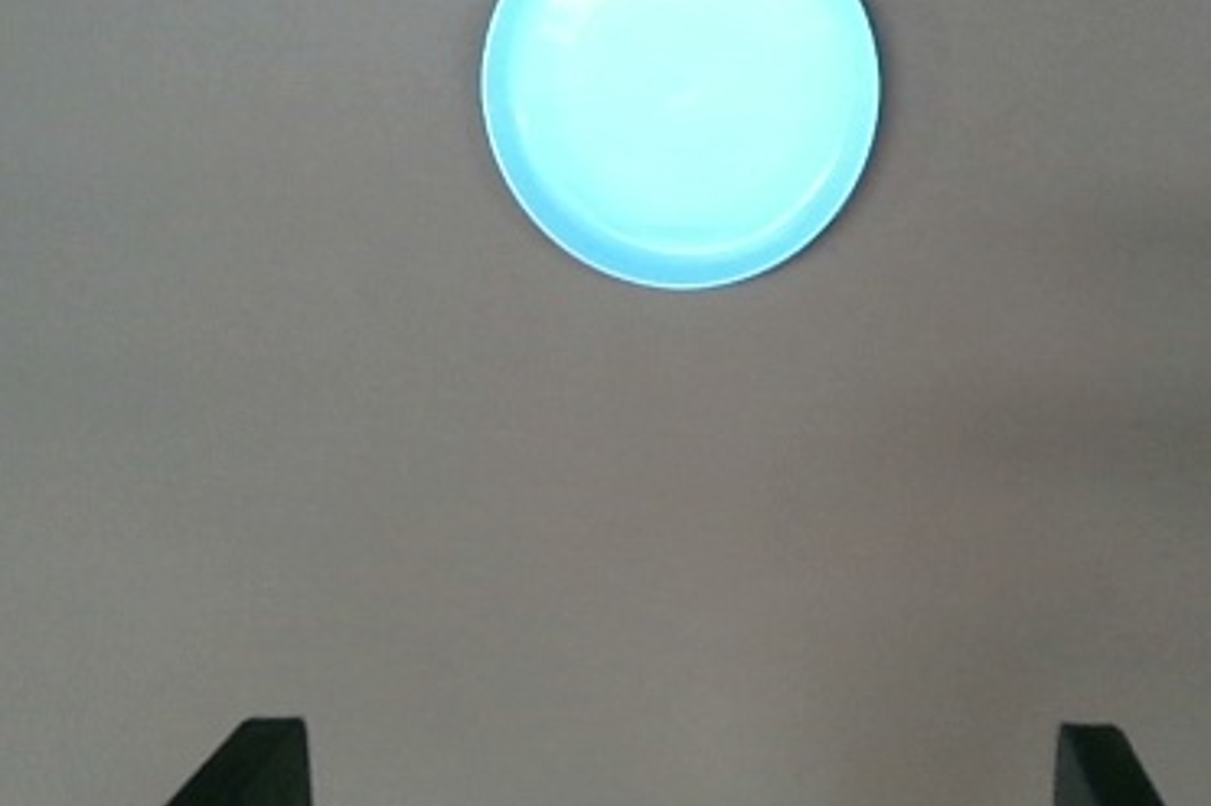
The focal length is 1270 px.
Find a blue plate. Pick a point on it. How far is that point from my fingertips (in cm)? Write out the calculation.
Where the fingertips would meet: at (681, 796), depth ≈ 16.4 cm
Blue plate: at (680, 73), depth ≈ 59.2 cm
Forward = object depth − fingertip depth = 59.2 − 16.4 = 42.8 cm
Right of the fingertips ≈ -2.7 cm
Down from the fingertips ≈ -17.6 cm
Straight-line distance = √(forward² + right² + down²) = √(42.8² + (-2.7)² + (-17.6)²) = 46.4 cm
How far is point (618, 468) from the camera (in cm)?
64.2
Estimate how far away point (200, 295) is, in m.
0.642
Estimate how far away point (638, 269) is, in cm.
60.3
